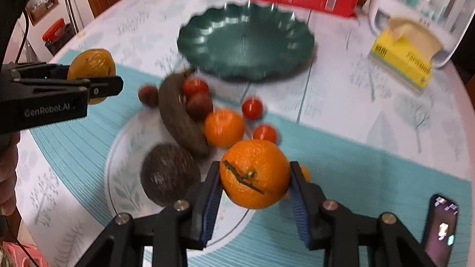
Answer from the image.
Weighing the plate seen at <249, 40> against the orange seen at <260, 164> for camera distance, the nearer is the orange.
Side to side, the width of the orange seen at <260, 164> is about 37 mm.
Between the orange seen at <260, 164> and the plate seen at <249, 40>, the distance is 291 mm.
